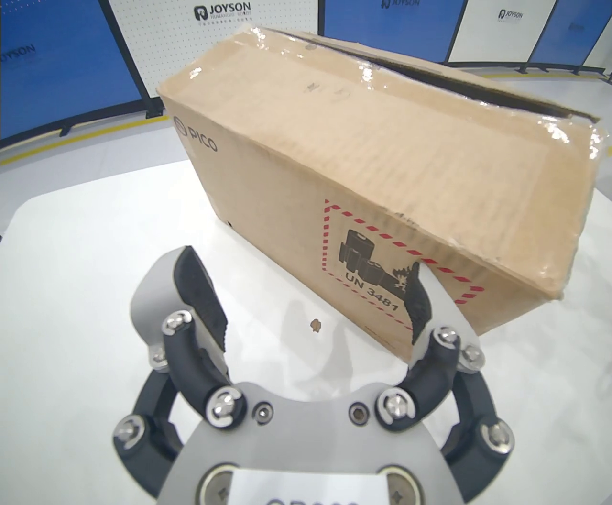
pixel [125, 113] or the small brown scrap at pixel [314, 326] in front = the small brown scrap at pixel [314, 326]
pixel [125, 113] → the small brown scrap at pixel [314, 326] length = 249.5 centimetres
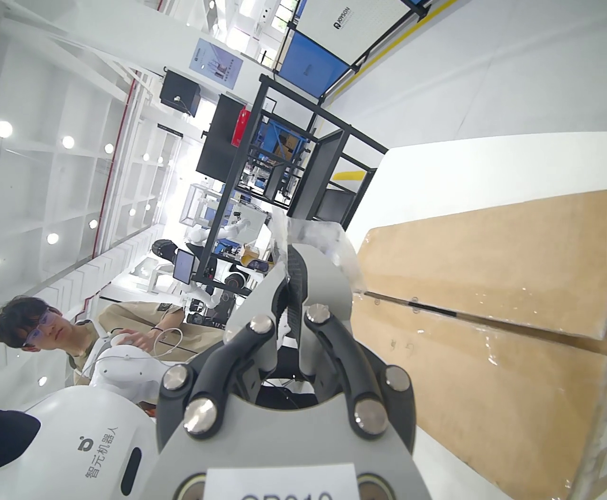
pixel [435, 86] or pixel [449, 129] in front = pixel [449, 129]
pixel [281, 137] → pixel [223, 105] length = 105.5 centimetres
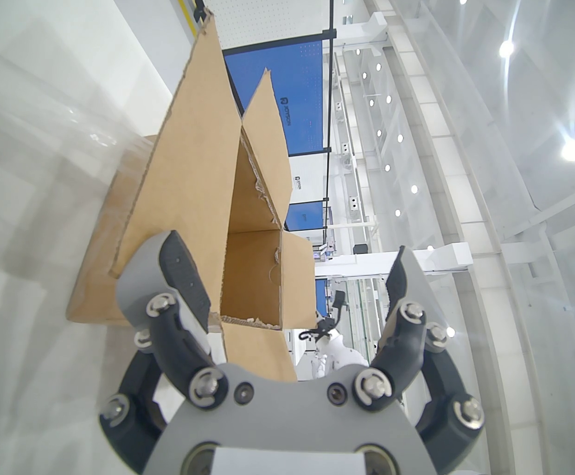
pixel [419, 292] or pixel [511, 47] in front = pixel [419, 292]
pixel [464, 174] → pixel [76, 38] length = 577.6 centimetres
